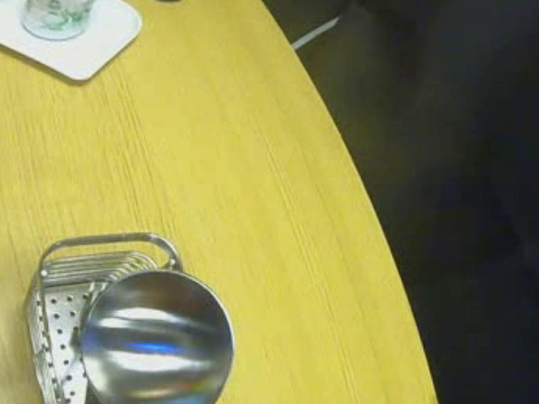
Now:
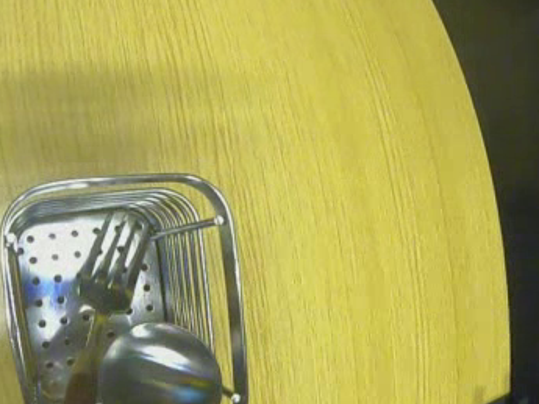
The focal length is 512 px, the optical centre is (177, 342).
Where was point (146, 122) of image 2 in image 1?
[113, 220]
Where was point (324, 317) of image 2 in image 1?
[264, 357]
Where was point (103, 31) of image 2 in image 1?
[77, 153]
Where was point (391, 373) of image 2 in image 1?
[329, 400]
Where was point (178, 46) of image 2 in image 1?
[131, 162]
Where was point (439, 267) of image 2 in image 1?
[353, 313]
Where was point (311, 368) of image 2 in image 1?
[261, 398]
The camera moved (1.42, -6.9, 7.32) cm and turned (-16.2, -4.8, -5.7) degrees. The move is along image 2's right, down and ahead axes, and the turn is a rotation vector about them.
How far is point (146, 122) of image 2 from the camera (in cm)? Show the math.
Match in image 1: (113, 220)
Lens distortion: too large to triangulate
Estimated depth ≈ 25.3 cm
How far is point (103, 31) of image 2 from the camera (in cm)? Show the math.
Match in image 1: (77, 153)
Lens distortion: too large to triangulate
Estimated depth ≈ 23.7 cm
